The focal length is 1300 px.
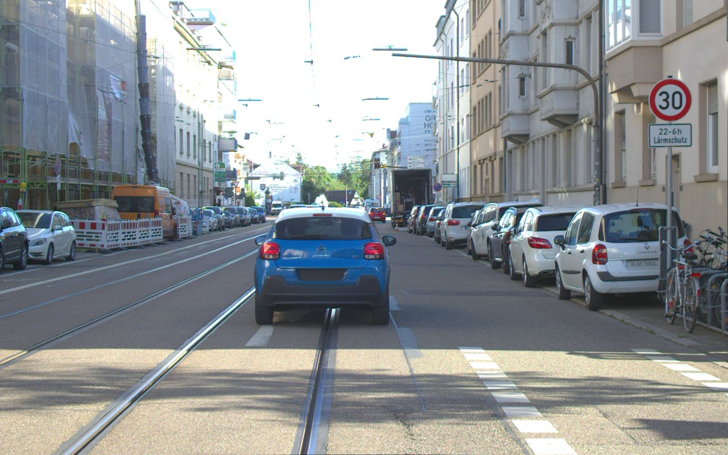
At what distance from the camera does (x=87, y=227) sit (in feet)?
131

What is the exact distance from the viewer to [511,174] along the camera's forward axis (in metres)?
65.4

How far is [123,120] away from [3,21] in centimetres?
1563

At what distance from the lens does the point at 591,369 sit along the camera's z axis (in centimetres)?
1188

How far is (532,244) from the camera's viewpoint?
25.0m

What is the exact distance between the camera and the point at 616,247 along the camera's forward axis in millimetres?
19245

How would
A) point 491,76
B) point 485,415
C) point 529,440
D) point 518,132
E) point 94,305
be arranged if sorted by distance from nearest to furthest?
point 529,440, point 485,415, point 94,305, point 518,132, point 491,76

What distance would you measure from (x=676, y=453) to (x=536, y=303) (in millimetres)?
12023

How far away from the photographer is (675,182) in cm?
3080

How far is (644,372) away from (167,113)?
61414 millimetres

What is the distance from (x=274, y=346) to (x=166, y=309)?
198 inches

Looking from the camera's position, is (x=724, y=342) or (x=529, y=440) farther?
(x=724, y=342)

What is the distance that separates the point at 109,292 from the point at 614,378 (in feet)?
41.1

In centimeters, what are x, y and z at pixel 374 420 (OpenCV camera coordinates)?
(9, 136, 902)

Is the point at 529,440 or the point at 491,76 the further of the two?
the point at 491,76

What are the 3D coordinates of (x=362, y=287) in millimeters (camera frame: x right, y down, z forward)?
(15, 757, 15415)

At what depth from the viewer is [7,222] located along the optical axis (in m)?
32.7

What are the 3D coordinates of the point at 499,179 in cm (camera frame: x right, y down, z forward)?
(767, -241, 7198)

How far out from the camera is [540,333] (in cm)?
1514

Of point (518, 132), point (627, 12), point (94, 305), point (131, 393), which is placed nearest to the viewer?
point (131, 393)

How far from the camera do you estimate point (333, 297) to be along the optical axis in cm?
1542

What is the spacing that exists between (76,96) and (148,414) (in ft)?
133
